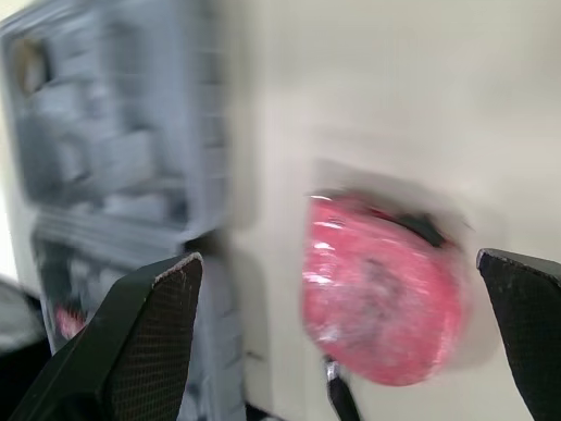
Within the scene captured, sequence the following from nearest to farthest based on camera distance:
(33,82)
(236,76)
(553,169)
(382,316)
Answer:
(553,169) < (382,316) < (236,76) < (33,82)

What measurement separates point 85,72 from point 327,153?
0.532 ft

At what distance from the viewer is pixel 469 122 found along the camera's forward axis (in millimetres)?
124

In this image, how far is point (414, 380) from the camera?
0.130 meters

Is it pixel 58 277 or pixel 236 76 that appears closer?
pixel 236 76

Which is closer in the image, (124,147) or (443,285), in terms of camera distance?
(443,285)

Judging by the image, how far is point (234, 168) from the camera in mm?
188

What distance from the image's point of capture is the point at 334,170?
0.160 meters

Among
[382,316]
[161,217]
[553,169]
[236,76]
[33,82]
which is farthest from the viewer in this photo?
[33,82]

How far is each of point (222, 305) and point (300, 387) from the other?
0.170 ft

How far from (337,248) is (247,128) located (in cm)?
6.9

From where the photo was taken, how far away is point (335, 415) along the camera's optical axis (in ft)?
0.589

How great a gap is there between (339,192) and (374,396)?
83 millimetres

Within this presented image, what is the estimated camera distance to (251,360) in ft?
0.685

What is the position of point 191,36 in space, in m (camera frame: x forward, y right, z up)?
(0.174, -0.035, 0.069)

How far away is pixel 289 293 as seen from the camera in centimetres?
18.4

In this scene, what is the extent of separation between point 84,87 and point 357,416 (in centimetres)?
22.5

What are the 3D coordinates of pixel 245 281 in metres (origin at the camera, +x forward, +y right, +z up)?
(0.201, -0.017, -0.033)

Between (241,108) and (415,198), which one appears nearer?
(415,198)

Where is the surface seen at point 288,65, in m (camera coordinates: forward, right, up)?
(0.164, 0.003, 0.055)

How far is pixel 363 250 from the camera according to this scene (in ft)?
0.444

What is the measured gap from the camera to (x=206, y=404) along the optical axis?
0.202 metres

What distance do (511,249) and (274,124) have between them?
99mm
